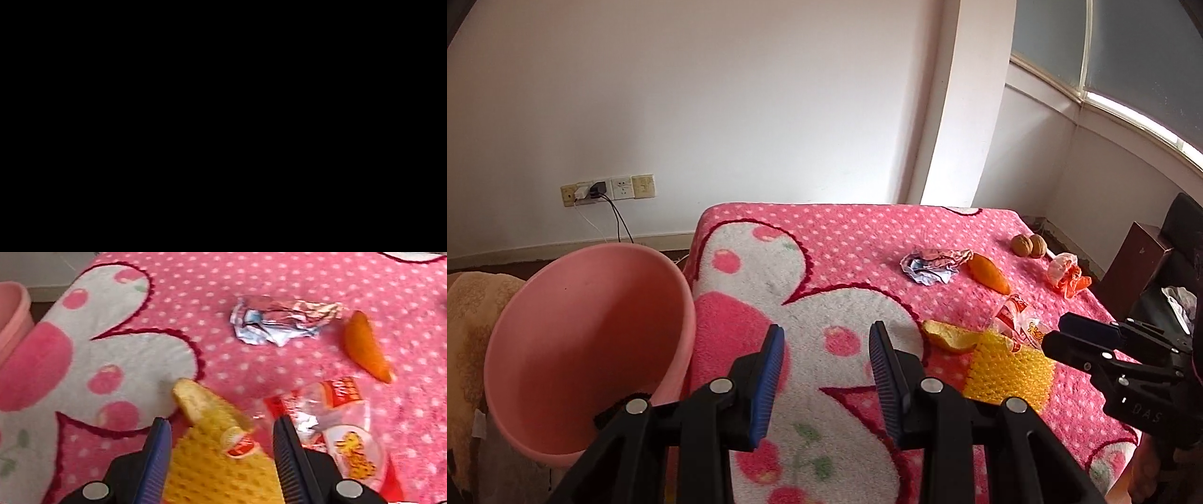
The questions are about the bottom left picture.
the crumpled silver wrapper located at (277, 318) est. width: 33 mm.
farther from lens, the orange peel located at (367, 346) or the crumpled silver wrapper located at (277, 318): The crumpled silver wrapper.
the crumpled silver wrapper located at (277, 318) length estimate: 81 mm.
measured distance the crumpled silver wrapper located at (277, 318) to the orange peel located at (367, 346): 71 mm.
